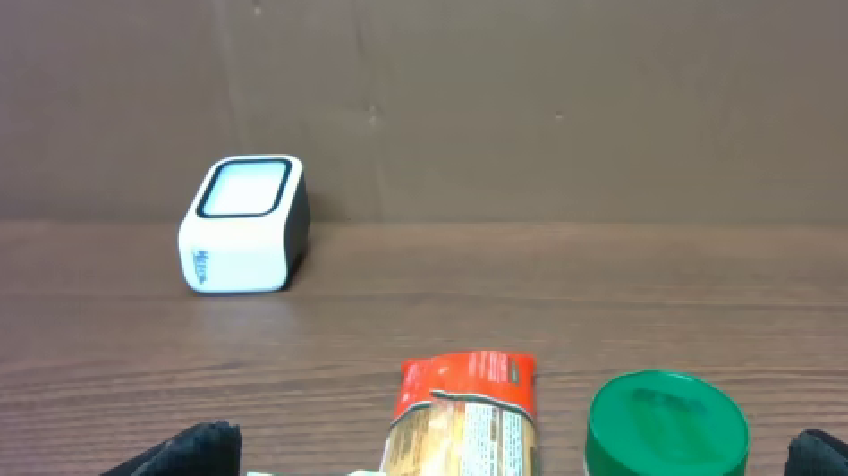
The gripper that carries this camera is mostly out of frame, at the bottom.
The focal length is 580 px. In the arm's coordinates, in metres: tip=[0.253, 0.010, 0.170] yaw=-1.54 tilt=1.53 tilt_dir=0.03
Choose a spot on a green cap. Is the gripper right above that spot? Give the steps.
Green cap: pixel (668, 432)
Where the gripper would land: below the picture
Offset right in the picture: about 0.062 m
Offset up in the picture: about 0.107 m
Picture right, in the arm's axes = (cos(yaw), sin(yaw)) = (cos(-1.54), sin(-1.54)) = (0.031, -1.000)
Picture up, in the arm's axes = (-sin(yaw), cos(yaw)) = (1.000, 0.031)
Move = offset right * picture right + offset up * picture up = 0.062 * (0.031, -1.000) + 0.107 * (1.000, 0.031) = (0.109, -0.059) m
Target = tip + move = (0.253, 0.010) + (0.109, -0.059) = (0.362, -0.049) m
Distance to move = sqrt(0.109^2 + (-0.059)^2) = 0.124 m
Lined up (within 0.02 m)? 0.124 >= 0.02, so no
